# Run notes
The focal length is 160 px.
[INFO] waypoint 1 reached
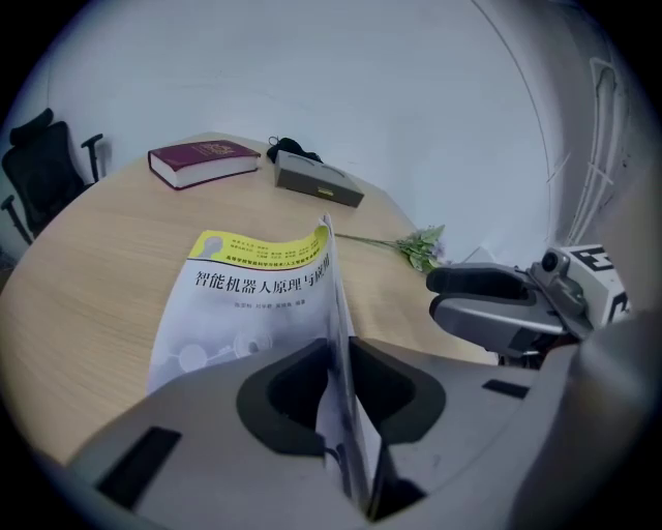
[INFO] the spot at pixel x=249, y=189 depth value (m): 0.282
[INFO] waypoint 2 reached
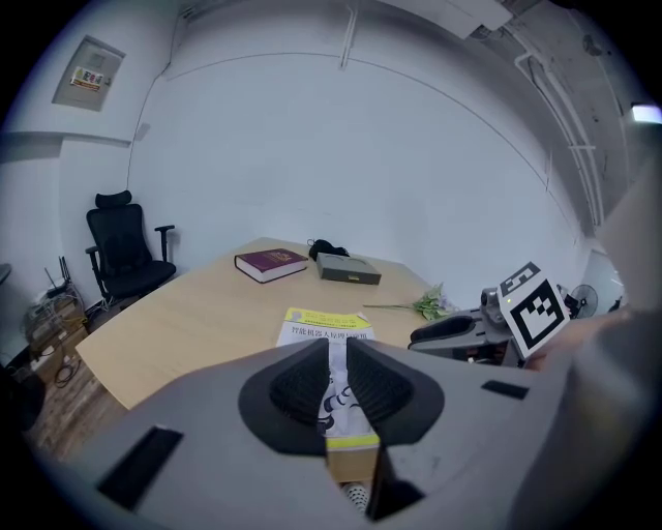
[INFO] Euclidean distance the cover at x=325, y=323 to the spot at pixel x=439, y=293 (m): 0.361
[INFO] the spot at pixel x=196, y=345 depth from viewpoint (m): 0.194
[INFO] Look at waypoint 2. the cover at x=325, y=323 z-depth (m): 0.316
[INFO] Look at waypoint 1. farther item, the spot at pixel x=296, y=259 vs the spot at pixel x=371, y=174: spot at pixel x=371, y=174
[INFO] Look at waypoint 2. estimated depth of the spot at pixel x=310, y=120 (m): 0.745
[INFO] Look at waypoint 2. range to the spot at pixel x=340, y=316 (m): 0.349
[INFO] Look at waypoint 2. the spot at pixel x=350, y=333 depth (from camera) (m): 0.302
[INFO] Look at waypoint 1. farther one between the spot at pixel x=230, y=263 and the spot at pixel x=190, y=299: spot at pixel x=230, y=263
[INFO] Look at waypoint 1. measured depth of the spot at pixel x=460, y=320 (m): 0.079
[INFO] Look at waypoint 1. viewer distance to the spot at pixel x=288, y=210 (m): 0.287
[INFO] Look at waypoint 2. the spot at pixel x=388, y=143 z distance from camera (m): 0.802
